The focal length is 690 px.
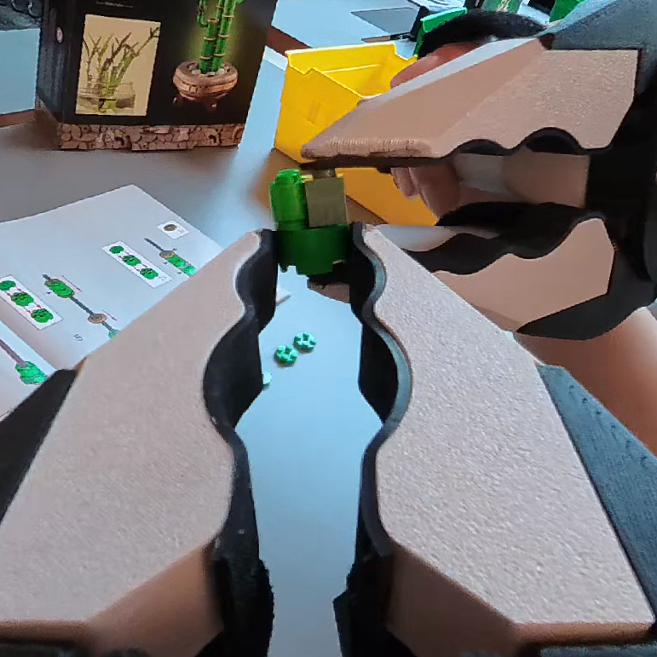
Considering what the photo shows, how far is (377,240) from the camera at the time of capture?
4.92 inches

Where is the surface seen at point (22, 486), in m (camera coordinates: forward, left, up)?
(0.078, 0.035, -0.018)

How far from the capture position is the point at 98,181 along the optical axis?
57.0 centimetres

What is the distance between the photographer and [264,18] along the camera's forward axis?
620 mm

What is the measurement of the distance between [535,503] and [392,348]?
1.23 inches

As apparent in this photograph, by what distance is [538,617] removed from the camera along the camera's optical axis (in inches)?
2.60

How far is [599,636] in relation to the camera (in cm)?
6.5

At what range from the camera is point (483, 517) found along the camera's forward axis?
0.247 ft

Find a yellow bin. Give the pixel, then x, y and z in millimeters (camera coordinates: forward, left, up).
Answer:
[323,89], at (658, 6, 236)

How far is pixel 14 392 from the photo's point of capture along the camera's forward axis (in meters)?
0.367

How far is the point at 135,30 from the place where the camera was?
1.814ft

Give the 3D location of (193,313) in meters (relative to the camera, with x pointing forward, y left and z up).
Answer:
(0.106, 0.021, 0.003)

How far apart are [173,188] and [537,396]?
1.811 feet
